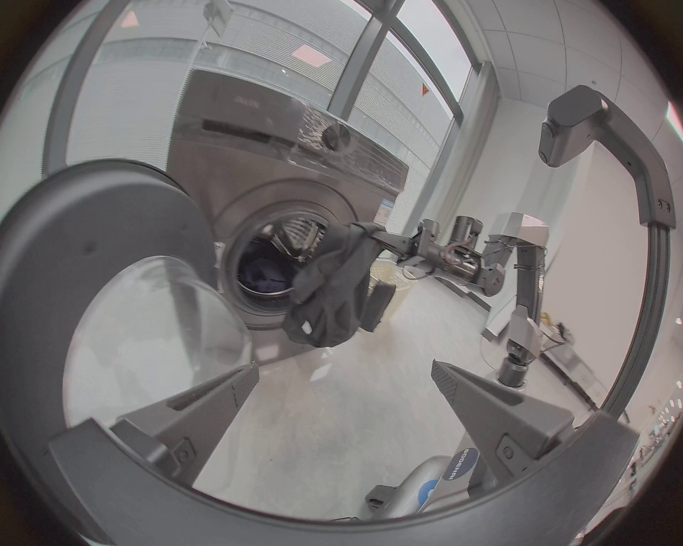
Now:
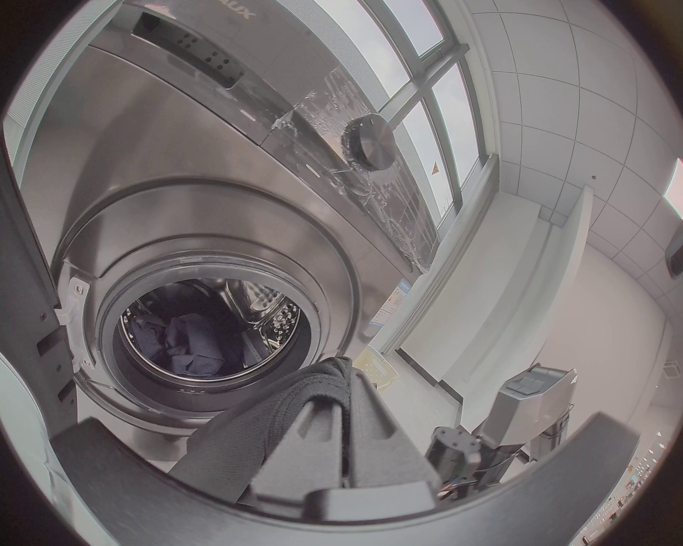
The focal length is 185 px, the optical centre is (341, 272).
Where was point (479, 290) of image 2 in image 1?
[495, 201]
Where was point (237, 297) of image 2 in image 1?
[283, 241]
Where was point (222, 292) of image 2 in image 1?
[272, 241]
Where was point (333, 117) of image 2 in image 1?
[312, 135]
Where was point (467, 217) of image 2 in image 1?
[470, 130]
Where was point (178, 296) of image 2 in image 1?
[244, 252]
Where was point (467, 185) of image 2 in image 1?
[464, 97]
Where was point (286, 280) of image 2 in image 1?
[313, 213]
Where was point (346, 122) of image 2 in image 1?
[319, 134]
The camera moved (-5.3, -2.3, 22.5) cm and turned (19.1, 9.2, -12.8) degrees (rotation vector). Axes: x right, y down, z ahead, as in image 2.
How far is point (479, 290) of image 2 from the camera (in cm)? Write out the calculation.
In image 1: (495, 201)
Lens distortion: too large to triangulate
Depth by eye ≈ 197.8 cm
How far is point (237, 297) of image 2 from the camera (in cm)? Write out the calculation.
In image 1: (283, 241)
Lens distortion: too large to triangulate
Depth by eye ≈ 47.6 cm
